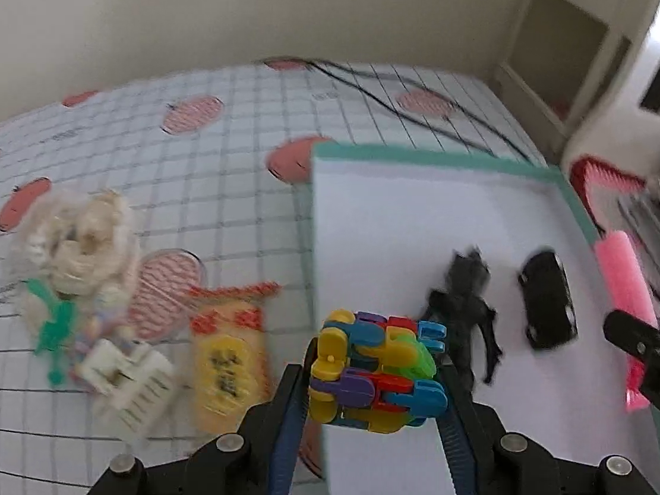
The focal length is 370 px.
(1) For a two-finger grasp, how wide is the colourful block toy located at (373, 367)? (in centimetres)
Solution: 3.7 centimetres.
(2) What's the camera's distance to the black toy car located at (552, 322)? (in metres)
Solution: 0.210 metres.
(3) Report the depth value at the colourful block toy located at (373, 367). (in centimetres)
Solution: 10.5 centimetres.
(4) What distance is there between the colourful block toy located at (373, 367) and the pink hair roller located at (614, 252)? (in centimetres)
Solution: 17.1 centimetres.
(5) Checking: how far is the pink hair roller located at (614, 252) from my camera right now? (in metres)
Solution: 0.182 metres.
